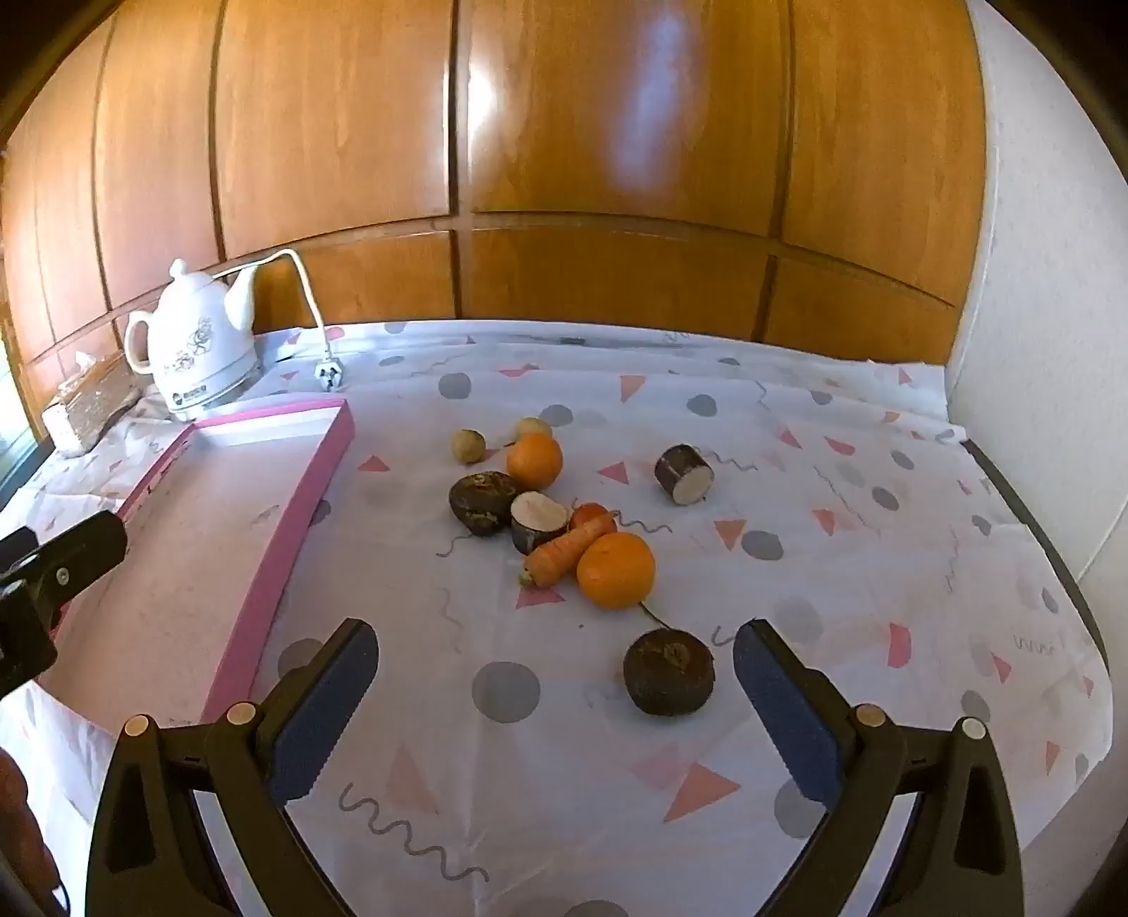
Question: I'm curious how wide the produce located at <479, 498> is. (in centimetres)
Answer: 3.9 cm or so.

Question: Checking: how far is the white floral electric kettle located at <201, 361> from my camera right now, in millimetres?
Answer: Looks like 361 mm.

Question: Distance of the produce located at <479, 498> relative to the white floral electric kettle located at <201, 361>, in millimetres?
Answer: I get 407 mm.

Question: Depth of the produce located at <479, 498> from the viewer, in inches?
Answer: 10.0 in.

